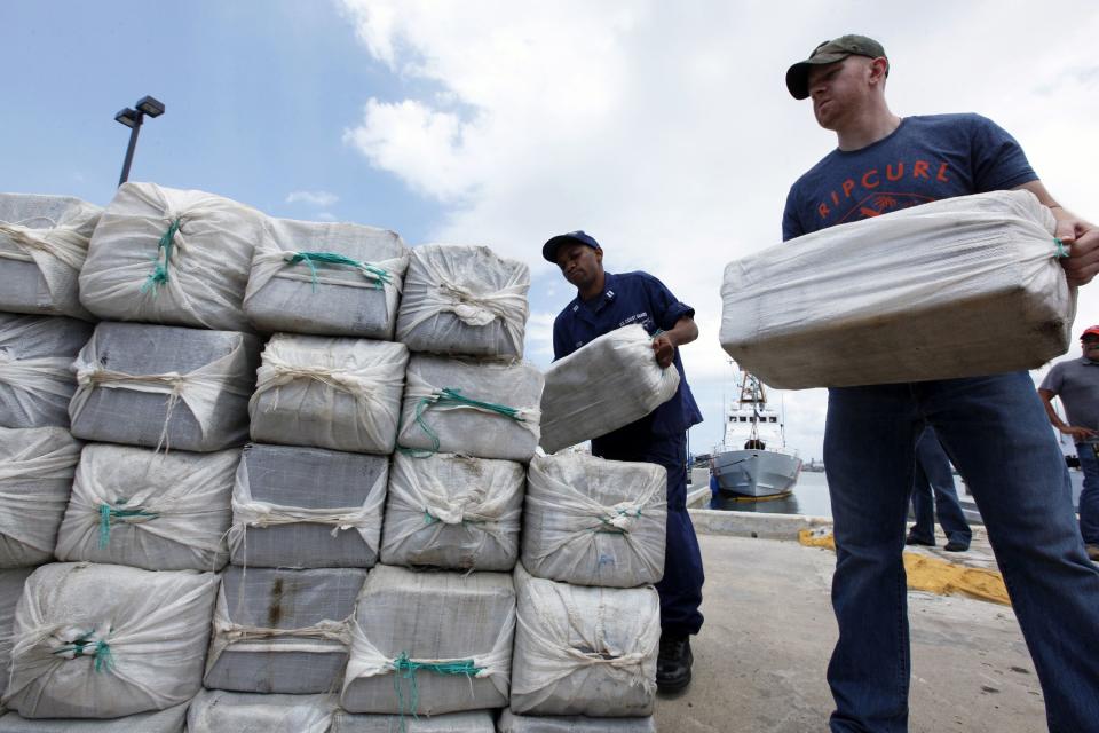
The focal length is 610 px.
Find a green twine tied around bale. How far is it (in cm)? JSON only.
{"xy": [452, 400], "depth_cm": 148.2}
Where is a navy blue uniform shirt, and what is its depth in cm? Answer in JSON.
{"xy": [619, 314], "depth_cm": 217.4}
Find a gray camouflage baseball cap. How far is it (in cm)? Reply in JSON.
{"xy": [830, 57], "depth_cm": 150.6}
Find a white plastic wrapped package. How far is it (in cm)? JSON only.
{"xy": [903, 298], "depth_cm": 114.2}
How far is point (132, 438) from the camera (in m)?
1.41
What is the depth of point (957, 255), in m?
1.11
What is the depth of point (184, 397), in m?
1.41
